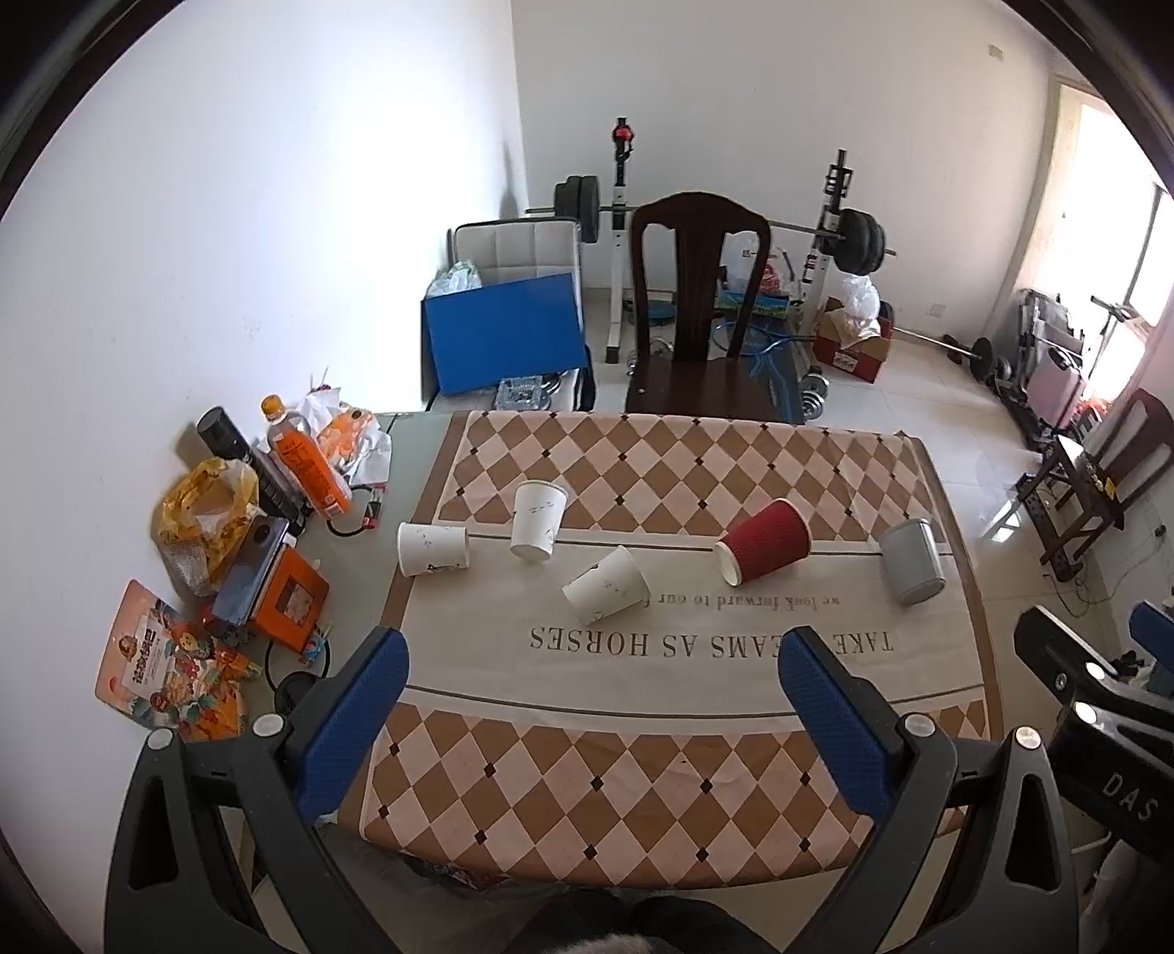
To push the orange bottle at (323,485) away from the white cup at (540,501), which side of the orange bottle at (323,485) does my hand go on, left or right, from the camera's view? right
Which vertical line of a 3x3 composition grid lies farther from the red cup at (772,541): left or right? left
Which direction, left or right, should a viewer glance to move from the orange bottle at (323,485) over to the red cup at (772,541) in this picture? right
